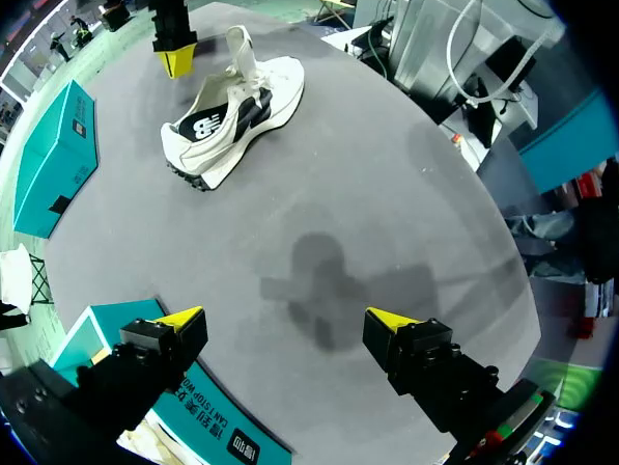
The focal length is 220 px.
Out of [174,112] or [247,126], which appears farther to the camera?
[174,112]

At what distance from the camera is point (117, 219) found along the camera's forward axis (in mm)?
294

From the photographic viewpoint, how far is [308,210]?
312 mm

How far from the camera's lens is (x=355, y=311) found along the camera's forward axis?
0.29 meters

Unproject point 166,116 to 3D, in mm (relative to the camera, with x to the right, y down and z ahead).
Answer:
(-291, -242, 336)

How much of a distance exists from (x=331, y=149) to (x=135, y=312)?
37.8 cm

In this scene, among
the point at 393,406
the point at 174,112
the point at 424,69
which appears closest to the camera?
the point at 393,406

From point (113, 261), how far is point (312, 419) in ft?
1.45

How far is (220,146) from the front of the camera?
0.26 m

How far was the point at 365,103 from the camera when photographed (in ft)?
1.17

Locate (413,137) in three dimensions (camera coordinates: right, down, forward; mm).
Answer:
(194, -174, 346)

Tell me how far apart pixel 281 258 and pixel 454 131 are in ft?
2.49

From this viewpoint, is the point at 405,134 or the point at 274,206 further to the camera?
the point at 405,134

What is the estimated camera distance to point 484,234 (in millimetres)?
321

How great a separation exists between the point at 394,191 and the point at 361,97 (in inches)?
7.93

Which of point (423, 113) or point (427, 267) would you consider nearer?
point (427, 267)

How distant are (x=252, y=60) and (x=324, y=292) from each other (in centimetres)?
32.6

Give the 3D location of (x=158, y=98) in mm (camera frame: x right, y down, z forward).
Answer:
(-345, -315, 346)

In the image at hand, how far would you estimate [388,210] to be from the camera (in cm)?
31.8

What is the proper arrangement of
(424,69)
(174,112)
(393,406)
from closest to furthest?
(393,406)
(174,112)
(424,69)

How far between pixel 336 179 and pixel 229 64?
0.37m

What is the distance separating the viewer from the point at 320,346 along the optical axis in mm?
279

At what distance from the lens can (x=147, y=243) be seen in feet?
0.95
